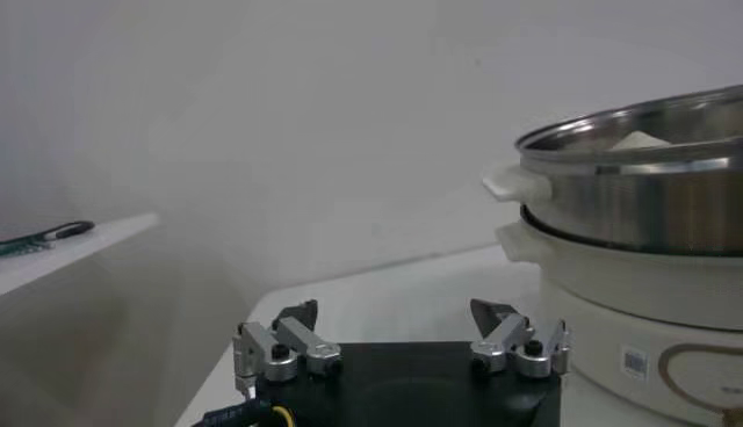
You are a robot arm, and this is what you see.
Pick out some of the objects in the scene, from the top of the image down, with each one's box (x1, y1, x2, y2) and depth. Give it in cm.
1. stainless steel steamer pot: [484, 86, 743, 255], 22.8 cm
2. white electric cooker: [484, 86, 743, 427], 25.4 cm

